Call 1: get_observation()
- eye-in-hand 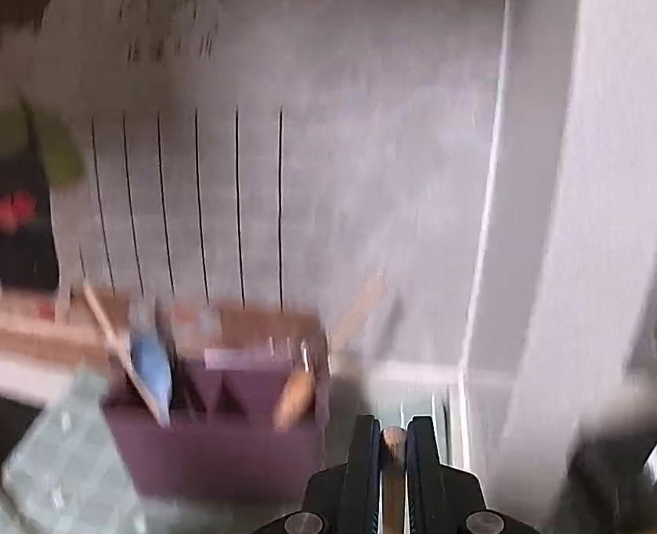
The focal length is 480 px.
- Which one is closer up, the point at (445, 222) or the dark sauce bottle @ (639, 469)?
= dark sauce bottle @ (639, 469)
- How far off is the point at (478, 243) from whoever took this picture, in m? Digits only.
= 0.412
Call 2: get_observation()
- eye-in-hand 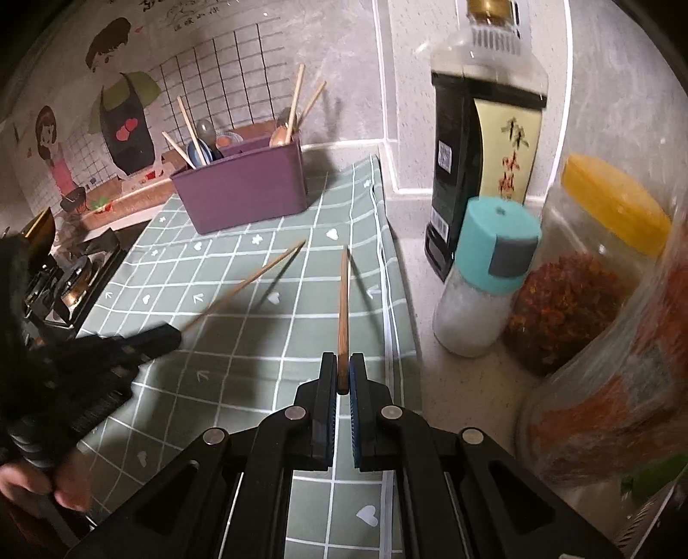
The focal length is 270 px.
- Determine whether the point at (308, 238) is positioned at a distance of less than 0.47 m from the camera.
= Yes.
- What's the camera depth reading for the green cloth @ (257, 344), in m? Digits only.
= 0.223
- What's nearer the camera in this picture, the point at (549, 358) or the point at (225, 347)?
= point at (549, 358)
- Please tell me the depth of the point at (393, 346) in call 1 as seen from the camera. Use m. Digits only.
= 0.470
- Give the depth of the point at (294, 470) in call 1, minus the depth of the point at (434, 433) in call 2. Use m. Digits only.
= 0.287
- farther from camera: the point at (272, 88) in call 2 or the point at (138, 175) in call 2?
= point at (138, 175) in call 2
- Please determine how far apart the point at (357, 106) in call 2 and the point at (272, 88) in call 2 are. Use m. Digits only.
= 0.144
